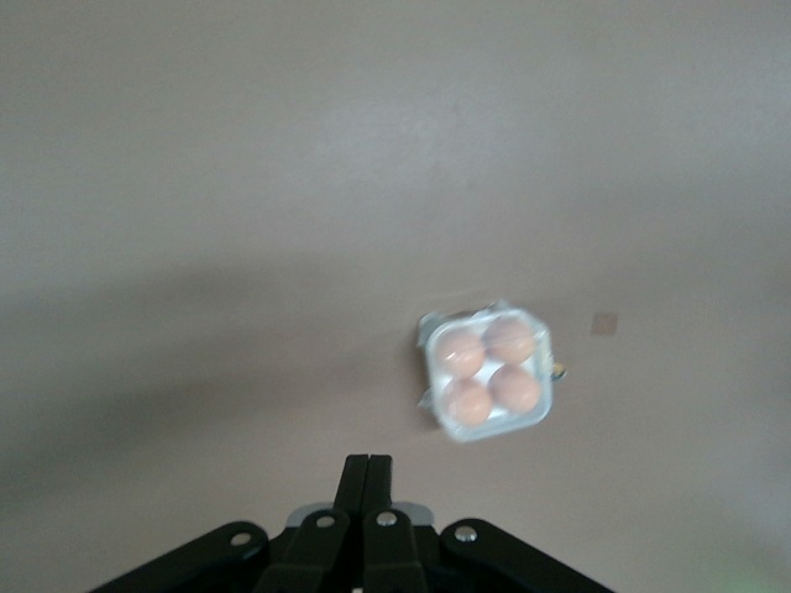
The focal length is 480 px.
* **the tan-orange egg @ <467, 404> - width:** 43 mm
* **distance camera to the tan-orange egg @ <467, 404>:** 405 mm
